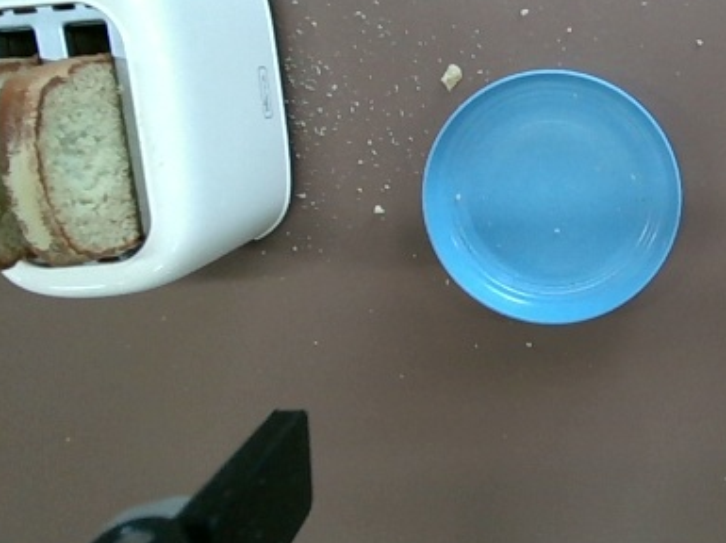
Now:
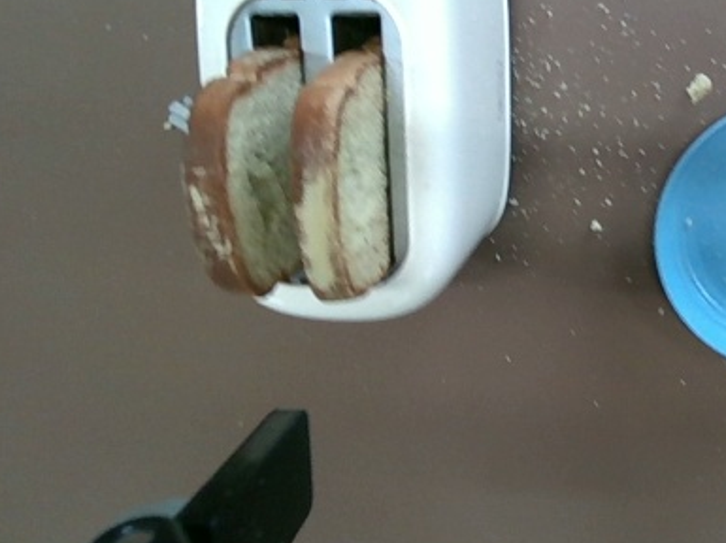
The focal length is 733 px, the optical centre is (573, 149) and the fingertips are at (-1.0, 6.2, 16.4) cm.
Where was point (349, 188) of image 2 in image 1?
[69, 164]
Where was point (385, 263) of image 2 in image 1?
[130, 236]
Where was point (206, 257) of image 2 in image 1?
out of view
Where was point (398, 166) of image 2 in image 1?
[135, 150]
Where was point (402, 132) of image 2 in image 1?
[135, 120]
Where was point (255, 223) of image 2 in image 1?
out of view
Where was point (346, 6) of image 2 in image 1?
[74, 17]
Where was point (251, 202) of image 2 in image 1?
out of view
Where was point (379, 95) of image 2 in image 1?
[109, 89]
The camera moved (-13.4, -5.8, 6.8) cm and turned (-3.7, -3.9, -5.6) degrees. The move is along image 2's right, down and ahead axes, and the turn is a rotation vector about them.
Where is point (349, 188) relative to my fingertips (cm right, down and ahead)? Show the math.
Match in image 1: (69, 164)
Lens distortion: small
Corrected for the turn = (69, 164) rotated by (3.7, 3.9, 5.6) degrees = (141, 72)
Parallax in x = 141 - 349 = -208 px
Pixels from centre = 141 - 573 = -432 px
Depth = (focal length * move right - pixels from centre * move ahead) / parallax = (733 * (-13.4) - (-432) * 6.8) / (-208) = (-9822.2 - (-2937.6)) / (-208) = -6884.6 / (-208) = 33.1 cm
Right of the camera = (x - centre x) * depth / focal length = (349 - 573) * 33.1 / 733 = -10.1 cm
Down from the camera = (y - centre y) * depth / focal length = (188 - 149) * 33.1 / 733 = 1.8 cm
From the fingertips = (right, down, depth) - fingertips = (-10.1, 1.8, 33.1) - (-1.0, 6.2, 16.4) = (-9.1, -4.4, 16.7) cm
If I closed now, would that point be between the fingertips? no
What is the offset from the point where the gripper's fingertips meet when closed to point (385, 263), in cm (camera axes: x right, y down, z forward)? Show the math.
Match in image 1: (130, 236)
Lens distortion: small
Corrected for the turn = (130, 236) rotated by (3.7, 3.9, 5.6) degrees = (193, 147)
Parallax in x = 193 - 385 = -192 px
Pixels from centre = 193 - 573 = -380 px
Depth = (focal length * move right - pixels from centre * move ahead) / parallax = (733 * (-13.4) - (-380) * 6.8) / (-192) = (-9822.2 - (-2584)) / (-192) = -7238.2 / (-192) = 37.7 cm
Right of the camera = (x - centre x) * depth / focal length = (385 - 573) * 37.7 / 733 = -9.7 cm
Down from the camera = (y - centre y) * depth / focal length = (263 - 149) * 37.7 / 733 = 5.9 cm
From the fingertips = (right, down, depth) - fingertips = (-9.7, 5.9, 37.7) - (-1.0, 6.2, 16.4) = (-8.7, -0.3, 21.3) cm
If I closed now, would that point be between the fingertips? no
